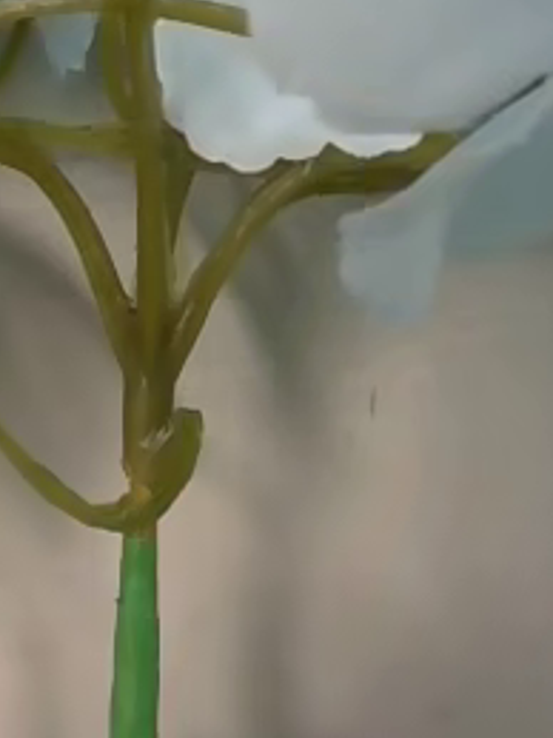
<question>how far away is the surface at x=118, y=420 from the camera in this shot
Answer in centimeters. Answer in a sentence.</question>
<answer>Its depth is about 13.0 centimetres.</answer>
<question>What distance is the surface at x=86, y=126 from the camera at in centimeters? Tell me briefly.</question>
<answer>Estimated at 13.1 centimetres.</answer>
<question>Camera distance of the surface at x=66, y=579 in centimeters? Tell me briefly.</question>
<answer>12.8 centimetres from the camera.</answer>
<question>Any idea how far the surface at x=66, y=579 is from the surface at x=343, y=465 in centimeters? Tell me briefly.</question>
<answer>Straight line: 3.4 centimetres.</answer>
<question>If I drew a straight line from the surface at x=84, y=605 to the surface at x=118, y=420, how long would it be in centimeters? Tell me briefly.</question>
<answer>Somewhere around 2.2 centimetres.</answer>
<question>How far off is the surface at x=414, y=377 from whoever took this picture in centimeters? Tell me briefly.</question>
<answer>13.3 centimetres.</answer>
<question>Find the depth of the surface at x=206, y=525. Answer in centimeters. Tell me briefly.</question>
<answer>Maybe 13.0 centimetres.</answer>
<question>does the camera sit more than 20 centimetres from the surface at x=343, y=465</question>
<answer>Nope.</answer>
